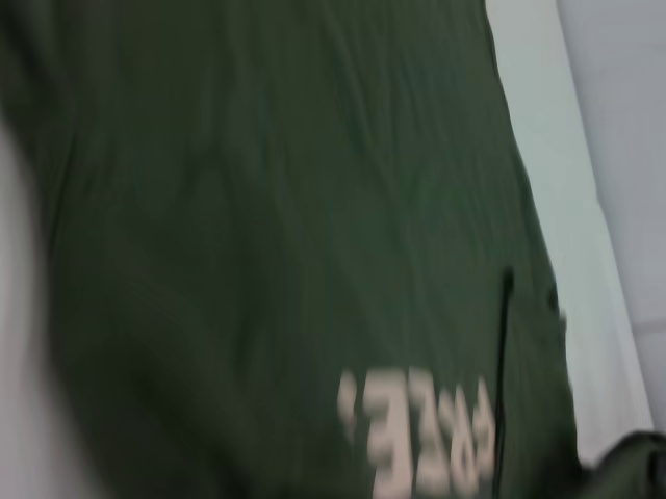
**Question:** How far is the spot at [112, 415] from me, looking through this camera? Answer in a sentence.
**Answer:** The estimated depth of the spot at [112, 415] from the camera is 7.4 inches.

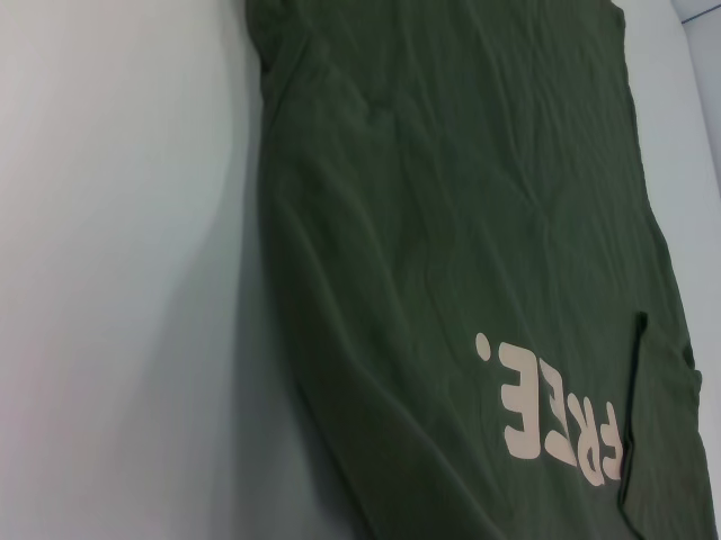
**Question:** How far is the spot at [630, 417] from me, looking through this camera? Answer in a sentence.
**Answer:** The estimated depth of the spot at [630, 417] from the camera is 17.8 inches.

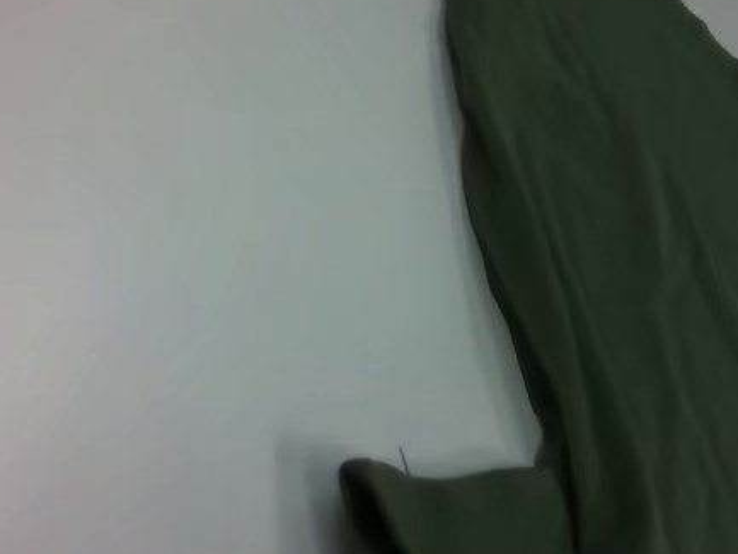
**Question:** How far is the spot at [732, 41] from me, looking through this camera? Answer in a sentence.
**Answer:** The estimated depth of the spot at [732, 41] from the camera is 27.0 inches.

